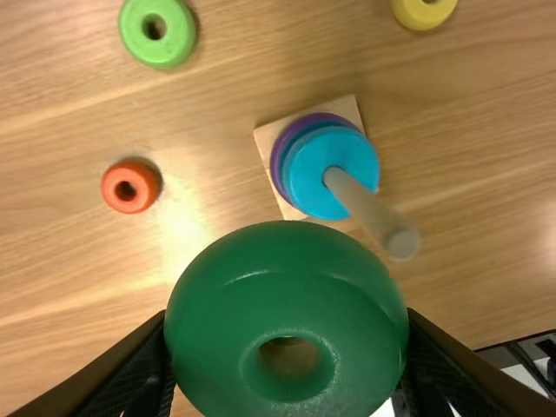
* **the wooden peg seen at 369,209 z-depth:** 14.3cm
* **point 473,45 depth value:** 27.3cm
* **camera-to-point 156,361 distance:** 7.7cm
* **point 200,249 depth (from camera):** 31.2cm
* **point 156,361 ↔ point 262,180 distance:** 22.8cm
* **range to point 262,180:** 29.7cm
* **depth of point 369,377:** 7.2cm
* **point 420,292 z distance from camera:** 34.0cm
